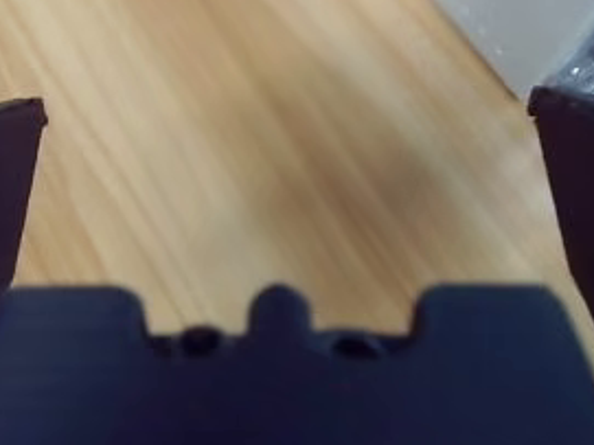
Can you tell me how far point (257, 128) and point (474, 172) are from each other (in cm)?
10.0

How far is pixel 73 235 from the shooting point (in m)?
0.29

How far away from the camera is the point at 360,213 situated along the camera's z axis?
292mm

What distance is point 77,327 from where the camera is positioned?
0.06 meters

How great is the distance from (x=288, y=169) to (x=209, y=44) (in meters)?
0.07

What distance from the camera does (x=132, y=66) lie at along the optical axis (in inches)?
12.06

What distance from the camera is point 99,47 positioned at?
1.012ft

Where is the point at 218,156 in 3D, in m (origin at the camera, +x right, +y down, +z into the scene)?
(-0.036, -0.030, 0.298)

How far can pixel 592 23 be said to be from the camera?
0.702ft

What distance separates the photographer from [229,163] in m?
0.30

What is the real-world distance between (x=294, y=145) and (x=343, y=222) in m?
0.04

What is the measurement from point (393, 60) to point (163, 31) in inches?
4.44

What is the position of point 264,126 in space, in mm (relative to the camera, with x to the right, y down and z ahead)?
(-15, -45, 300)

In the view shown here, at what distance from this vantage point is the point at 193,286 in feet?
0.95

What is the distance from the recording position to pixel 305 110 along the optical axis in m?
0.30

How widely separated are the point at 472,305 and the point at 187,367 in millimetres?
25

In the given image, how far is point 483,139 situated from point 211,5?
0.14 metres

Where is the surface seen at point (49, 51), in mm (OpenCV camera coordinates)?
(-122, -84, 309)
